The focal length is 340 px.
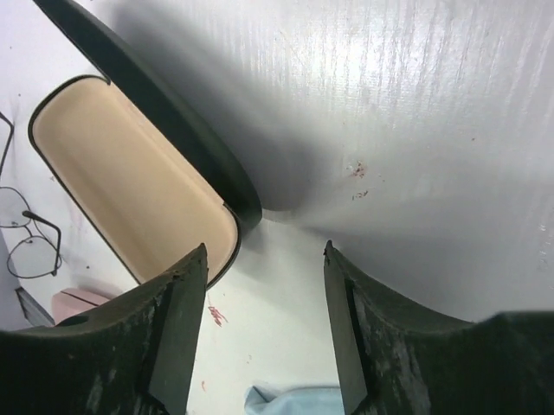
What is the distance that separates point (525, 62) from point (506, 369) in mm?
92

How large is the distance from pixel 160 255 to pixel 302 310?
0.079 m

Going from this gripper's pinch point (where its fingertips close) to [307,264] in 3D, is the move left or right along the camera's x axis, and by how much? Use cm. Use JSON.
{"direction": "right", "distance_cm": 2.0}

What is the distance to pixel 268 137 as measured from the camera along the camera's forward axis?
15.6 cm

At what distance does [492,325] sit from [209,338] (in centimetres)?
24.1

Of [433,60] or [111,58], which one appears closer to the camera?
[433,60]

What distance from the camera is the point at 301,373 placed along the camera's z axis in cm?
19.7

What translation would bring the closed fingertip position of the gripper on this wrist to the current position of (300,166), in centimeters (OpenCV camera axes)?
(1.5, -3.9, 0.1)

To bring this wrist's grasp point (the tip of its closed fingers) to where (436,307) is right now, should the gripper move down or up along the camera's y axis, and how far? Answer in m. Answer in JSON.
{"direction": "down", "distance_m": 0.019}

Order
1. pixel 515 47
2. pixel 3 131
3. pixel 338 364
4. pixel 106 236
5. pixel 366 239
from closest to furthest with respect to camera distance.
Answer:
pixel 515 47
pixel 338 364
pixel 366 239
pixel 106 236
pixel 3 131

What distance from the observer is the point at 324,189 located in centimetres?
14.6

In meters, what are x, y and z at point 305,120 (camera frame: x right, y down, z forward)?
(0.011, -0.037, 0.141)

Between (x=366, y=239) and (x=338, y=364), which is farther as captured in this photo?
(x=366, y=239)

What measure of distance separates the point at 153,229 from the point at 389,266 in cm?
11.7

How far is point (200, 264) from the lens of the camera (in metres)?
0.132

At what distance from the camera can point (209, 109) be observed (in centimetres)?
17.3

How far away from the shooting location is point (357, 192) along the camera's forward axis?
0.137 metres

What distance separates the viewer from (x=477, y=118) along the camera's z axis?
0.340ft

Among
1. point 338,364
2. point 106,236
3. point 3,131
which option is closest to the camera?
point 338,364

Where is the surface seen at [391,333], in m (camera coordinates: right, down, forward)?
(0.020, 0.022, 0.061)

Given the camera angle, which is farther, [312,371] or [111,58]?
[312,371]

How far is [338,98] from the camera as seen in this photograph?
0.424 feet

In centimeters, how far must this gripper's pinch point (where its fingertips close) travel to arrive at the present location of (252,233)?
3.3

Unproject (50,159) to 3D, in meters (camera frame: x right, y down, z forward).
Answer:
(-0.128, -0.028, 0.189)

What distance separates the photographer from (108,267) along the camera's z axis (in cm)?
32.9

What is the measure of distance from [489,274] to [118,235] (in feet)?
0.543

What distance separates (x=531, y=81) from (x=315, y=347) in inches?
5.93
